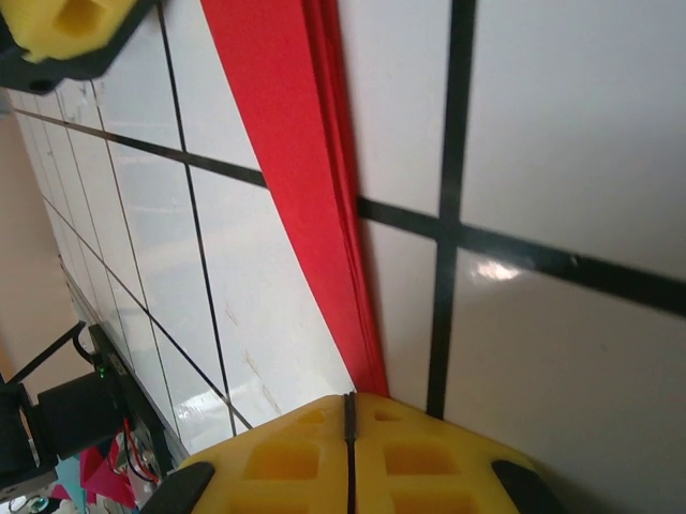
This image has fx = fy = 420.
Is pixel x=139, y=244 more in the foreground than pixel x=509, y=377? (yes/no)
No.
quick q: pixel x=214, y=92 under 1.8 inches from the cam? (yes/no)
No.
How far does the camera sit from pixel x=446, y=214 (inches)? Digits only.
2.5
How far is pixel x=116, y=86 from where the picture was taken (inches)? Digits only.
6.6
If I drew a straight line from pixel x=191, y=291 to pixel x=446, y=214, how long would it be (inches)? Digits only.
5.2
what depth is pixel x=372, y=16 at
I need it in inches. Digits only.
2.5
